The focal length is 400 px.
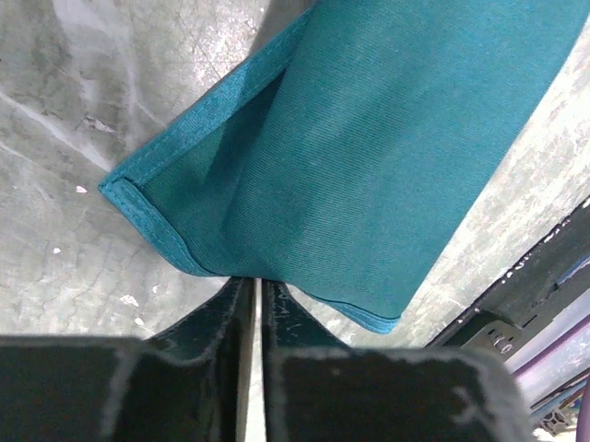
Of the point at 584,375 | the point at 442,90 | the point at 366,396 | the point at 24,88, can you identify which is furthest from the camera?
the point at 584,375

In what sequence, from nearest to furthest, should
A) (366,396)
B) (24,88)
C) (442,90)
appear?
(366,396)
(24,88)
(442,90)

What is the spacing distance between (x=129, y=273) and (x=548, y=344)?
0.396 m

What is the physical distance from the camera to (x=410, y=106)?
10.9cm

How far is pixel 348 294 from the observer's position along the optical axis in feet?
0.459

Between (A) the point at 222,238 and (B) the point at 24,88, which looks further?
(A) the point at 222,238

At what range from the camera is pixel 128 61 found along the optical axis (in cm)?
9.5

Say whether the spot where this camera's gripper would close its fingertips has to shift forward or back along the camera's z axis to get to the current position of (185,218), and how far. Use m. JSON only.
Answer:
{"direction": "back", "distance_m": 0.027}

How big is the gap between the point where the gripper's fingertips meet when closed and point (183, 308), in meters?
0.035

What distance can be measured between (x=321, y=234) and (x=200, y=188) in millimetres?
39

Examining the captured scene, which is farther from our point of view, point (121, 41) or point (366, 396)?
point (121, 41)

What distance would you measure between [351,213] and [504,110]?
55mm

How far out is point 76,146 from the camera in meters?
0.102

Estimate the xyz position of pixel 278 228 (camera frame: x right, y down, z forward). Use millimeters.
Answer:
(-5, 2, 117)

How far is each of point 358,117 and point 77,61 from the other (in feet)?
0.230

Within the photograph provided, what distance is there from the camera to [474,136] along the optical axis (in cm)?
12.3

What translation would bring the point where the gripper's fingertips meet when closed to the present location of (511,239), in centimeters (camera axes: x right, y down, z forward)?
(13.8, -0.7, 8.5)

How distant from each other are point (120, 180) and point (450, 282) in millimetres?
193

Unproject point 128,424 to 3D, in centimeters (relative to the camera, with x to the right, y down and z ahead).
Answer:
(-1.7, 2.1, 4.0)

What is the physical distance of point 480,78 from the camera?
112 mm

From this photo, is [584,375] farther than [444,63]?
Yes

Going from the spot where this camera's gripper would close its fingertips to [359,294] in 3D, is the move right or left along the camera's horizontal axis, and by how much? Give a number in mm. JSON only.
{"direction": "right", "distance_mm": 36}

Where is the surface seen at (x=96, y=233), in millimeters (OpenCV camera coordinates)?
(-62, 4, 120)

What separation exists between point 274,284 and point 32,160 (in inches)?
2.88

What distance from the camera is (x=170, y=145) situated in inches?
4.31

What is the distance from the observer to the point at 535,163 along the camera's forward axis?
19.7 centimetres

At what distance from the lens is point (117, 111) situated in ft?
0.332
